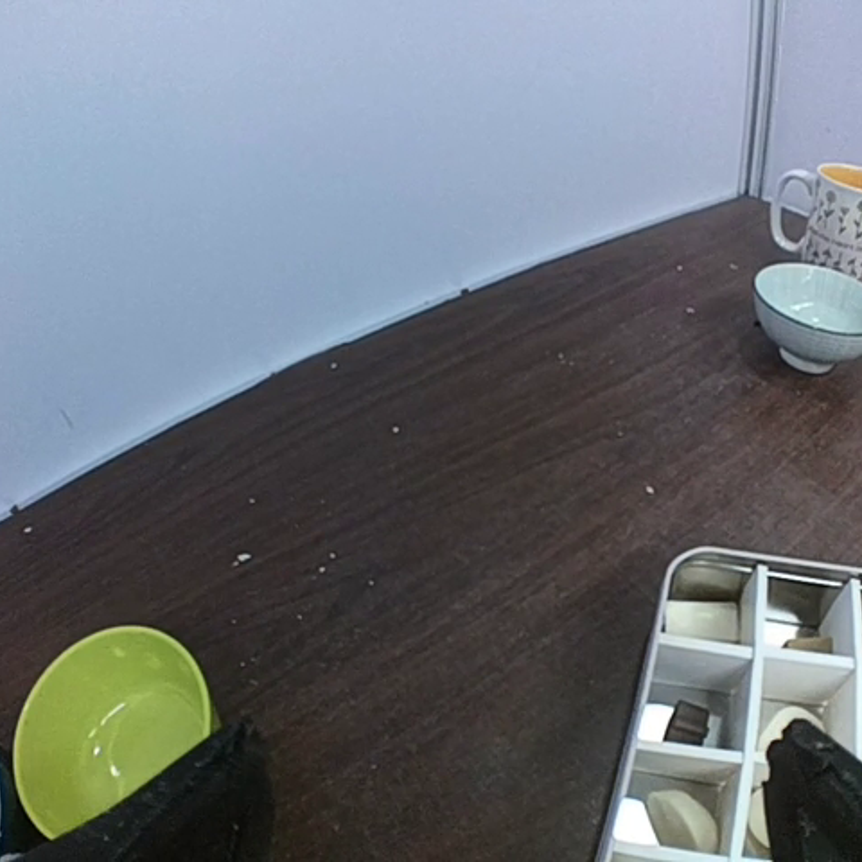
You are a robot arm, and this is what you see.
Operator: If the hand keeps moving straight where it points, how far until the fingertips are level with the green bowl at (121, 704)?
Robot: 10.6 cm
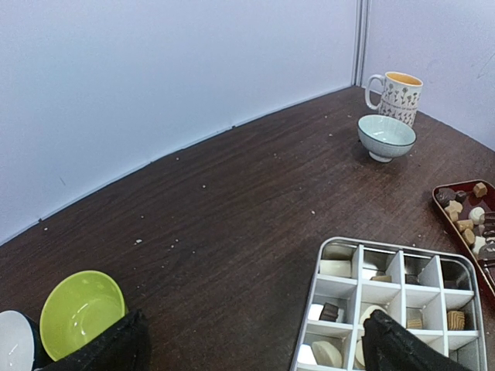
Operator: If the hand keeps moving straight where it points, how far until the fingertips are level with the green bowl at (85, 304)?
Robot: 10.5 cm
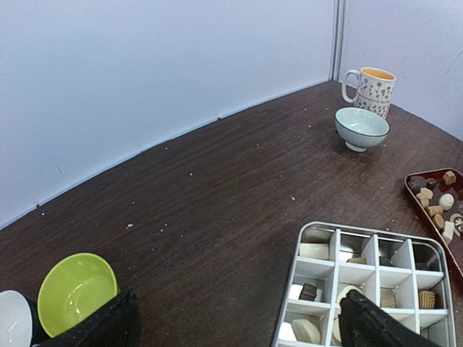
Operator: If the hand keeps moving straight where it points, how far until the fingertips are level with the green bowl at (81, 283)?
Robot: 10.7 cm
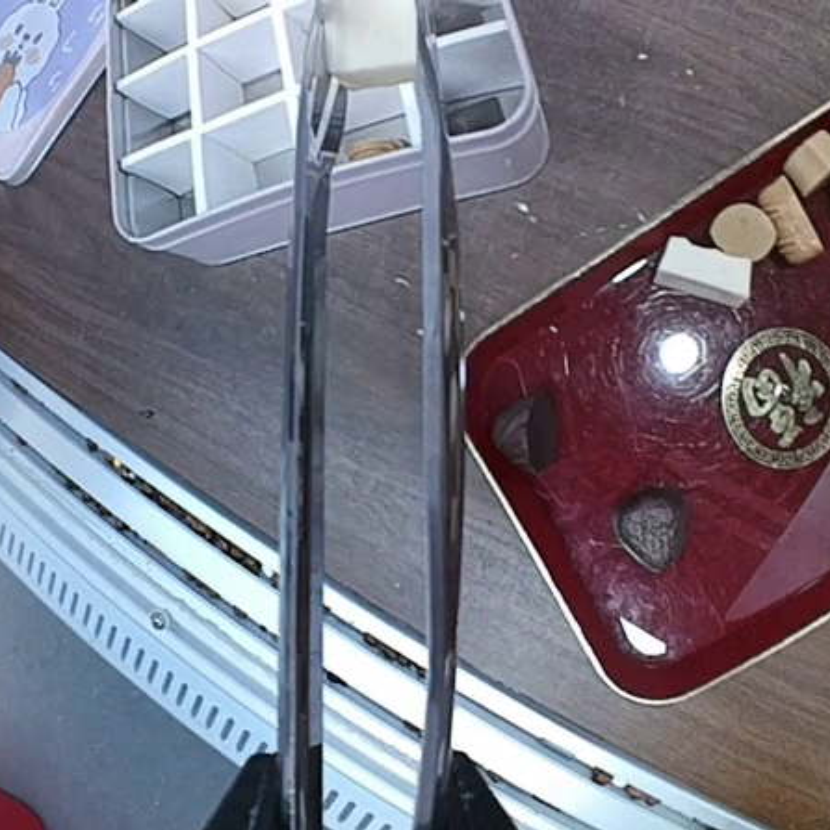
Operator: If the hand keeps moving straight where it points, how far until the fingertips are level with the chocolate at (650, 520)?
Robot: 12.3 cm
